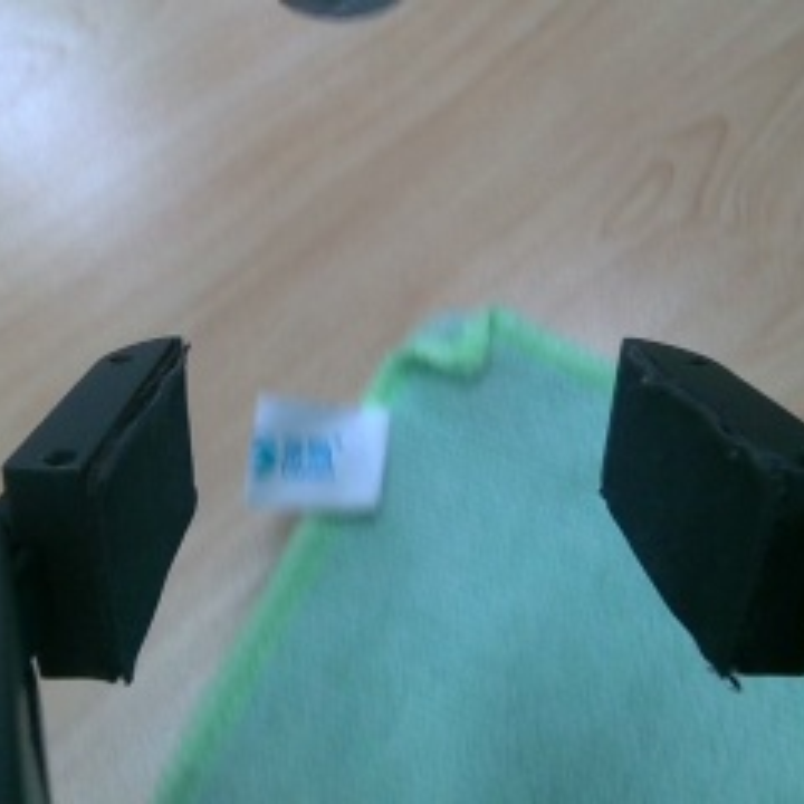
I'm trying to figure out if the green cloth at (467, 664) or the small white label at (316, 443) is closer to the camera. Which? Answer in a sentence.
The green cloth at (467, 664) and the small white label at (316, 443) differ in depth, and the closer of them is the green cloth.
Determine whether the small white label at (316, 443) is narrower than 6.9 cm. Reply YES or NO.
YES
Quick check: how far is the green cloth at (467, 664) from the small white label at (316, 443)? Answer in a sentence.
The 3D distance between the green cloth at (467, 664) and the small white label at (316, 443) comes to 5.7 cm.
